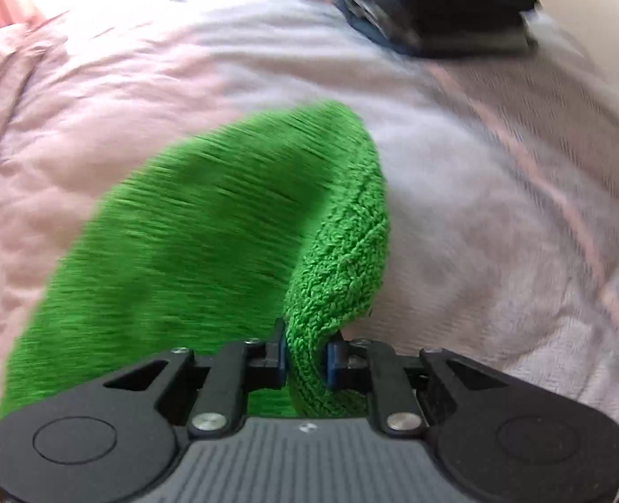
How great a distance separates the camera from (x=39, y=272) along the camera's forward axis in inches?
10.82

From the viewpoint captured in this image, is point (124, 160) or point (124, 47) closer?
point (124, 160)

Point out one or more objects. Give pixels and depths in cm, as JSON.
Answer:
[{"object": "green knitted garment", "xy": [192, 249], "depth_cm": 19.1}]

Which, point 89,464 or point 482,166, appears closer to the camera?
point 89,464

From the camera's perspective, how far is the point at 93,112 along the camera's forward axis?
14.39 inches

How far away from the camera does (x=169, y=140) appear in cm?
33.9

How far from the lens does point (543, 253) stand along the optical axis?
0.802 ft

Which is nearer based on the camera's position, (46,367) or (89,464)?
(89,464)

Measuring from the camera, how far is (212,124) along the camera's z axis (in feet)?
1.14

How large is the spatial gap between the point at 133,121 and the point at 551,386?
507mm

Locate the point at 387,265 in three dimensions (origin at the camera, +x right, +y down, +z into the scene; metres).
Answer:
(0.057, 0.010, 0.239)

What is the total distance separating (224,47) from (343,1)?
0.25m

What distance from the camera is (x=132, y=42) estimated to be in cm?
47.3

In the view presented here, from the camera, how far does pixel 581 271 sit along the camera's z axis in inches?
9.38

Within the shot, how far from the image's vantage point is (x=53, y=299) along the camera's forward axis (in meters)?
0.17

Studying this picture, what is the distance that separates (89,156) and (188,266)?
26.6cm

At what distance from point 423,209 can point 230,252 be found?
0.16 metres

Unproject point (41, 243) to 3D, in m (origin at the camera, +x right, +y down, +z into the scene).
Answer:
(-0.304, -0.008, 0.287)
